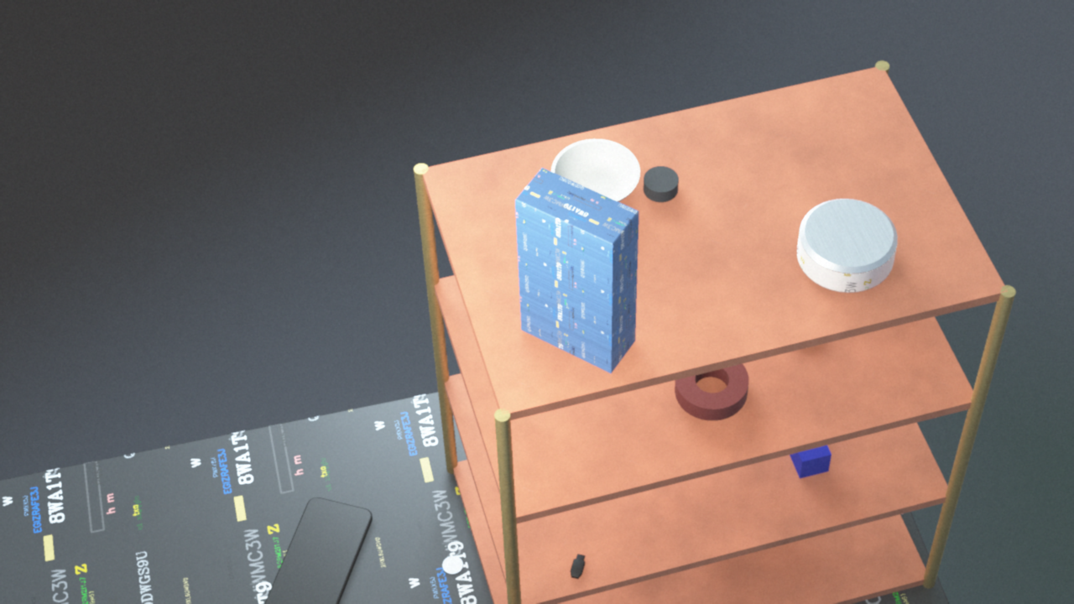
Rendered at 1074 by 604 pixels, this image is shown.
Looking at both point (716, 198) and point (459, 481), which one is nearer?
point (716, 198)

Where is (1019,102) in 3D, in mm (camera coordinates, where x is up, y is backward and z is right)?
(375, -3633, 907)

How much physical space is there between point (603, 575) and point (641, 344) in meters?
0.334

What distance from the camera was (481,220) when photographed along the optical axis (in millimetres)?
1746

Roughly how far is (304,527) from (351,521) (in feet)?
0.171

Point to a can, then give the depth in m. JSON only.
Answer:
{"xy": [847, 245], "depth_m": 1.673}

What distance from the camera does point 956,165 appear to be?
353.9 cm

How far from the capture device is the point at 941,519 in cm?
197.1

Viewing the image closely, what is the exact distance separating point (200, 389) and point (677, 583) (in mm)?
1401

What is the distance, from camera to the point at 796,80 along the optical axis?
12.078 feet

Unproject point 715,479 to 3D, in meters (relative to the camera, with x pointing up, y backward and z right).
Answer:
(-0.180, -1.960, 0.181)

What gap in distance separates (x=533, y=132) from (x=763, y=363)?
1.824 m

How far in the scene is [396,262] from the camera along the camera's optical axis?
11.244ft

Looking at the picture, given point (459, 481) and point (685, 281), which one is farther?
point (459, 481)

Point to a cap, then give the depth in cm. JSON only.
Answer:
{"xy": [660, 184], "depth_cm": 174.9}

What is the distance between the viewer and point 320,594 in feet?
6.825

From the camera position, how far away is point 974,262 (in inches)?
67.05

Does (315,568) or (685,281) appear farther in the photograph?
(315,568)

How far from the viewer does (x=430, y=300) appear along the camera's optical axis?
1.934 metres
